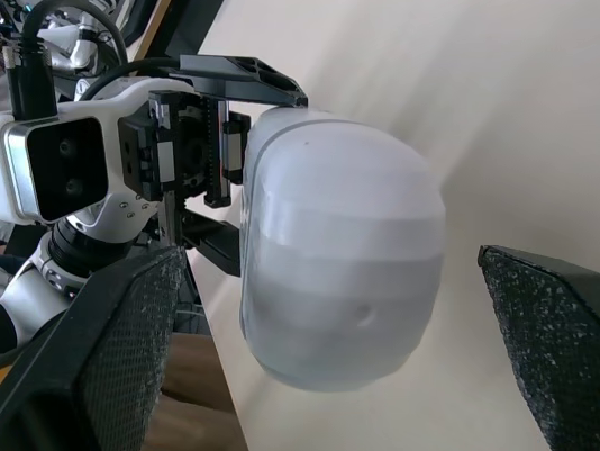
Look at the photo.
Looking at this photo, what's the depth of pixel x=436, y=247? Use centimetres.
Answer: Looking through the camera, pixel x=436, y=247 is about 9.9 centimetres away.
Judging by depth only, is pixel x=374, y=236 nearer to the viewer than pixel x=23, y=91?
Answer: yes
What depth does the camera see pixel x=587, y=450 at? Use centimetres.
Answer: Seen from the camera, pixel x=587, y=450 lies at a depth of 6.7 centimetres.
Relative to the camera, is pixel x=79, y=268 nearer than pixel x=503, y=315?
Answer: no
